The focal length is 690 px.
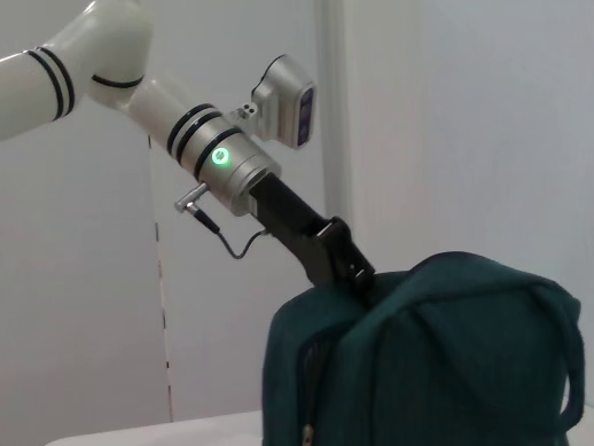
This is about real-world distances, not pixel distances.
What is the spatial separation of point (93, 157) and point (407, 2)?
795 millimetres

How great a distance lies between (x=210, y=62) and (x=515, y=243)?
88.7 cm

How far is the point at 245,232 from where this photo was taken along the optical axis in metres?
1.55

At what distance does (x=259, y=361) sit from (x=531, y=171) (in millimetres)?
956

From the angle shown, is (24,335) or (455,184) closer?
(455,184)

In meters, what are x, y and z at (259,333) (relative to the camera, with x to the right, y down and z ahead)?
(-0.086, 0.255, 1.596)

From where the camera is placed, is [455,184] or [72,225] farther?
[72,225]

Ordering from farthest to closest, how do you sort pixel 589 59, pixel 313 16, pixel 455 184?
pixel 313 16 > pixel 455 184 > pixel 589 59

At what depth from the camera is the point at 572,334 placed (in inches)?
16.61

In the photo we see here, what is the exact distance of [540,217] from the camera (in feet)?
2.60

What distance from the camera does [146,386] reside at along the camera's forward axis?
1.62m

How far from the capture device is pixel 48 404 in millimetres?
1598

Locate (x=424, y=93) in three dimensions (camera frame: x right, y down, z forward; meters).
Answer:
(0.194, -0.196, 1.063)

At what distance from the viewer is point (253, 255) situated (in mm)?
1571

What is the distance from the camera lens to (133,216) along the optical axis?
1576mm

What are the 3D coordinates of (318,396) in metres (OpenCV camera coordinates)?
(0.013, 0.106, 0.421)

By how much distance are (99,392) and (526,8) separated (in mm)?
1260

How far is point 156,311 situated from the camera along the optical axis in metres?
1.61

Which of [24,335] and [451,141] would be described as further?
[24,335]

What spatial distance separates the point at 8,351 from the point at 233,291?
1.716ft

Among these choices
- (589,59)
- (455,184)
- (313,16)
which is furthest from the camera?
(313,16)

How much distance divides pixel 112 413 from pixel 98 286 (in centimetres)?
30.6

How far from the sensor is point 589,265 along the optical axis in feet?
2.36
